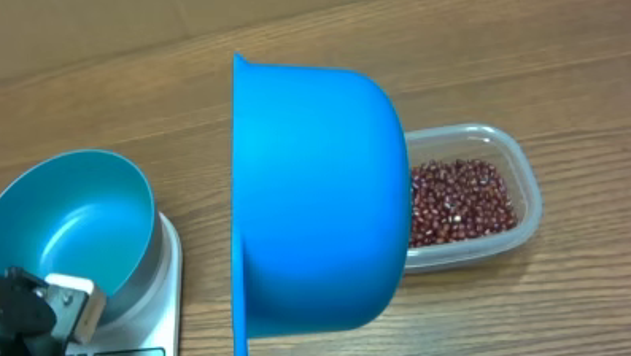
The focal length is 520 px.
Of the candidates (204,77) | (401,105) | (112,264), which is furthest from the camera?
(204,77)

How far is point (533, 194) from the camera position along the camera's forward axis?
1.341 ft

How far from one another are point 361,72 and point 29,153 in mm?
413

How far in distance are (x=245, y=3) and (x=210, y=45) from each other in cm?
6.8

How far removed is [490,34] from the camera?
0.613m

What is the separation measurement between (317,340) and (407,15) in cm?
41.2

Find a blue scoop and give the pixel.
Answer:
(321,194)

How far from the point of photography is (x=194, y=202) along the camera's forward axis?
531 millimetres

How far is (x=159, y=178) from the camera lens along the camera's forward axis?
55.5cm

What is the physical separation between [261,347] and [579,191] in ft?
1.035

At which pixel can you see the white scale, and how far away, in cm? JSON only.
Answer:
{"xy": [147, 353], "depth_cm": 42.3}

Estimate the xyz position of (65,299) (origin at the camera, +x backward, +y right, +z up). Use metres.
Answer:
(-0.319, -0.164, -0.080)

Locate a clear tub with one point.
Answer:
(523, 180)

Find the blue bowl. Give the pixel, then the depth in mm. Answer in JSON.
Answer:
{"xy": [67, 226], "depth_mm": 480}

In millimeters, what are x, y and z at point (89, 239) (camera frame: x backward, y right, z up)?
(-474, -217, -59)

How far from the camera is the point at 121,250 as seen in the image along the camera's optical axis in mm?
463

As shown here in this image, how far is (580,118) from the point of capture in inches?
20.95

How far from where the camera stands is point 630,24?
593 millimetres

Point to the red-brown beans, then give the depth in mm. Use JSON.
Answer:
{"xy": [456, 199], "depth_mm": 445}

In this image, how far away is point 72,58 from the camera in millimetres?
681

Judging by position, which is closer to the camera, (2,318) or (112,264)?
(2,318)

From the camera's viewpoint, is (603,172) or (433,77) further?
(433,77)
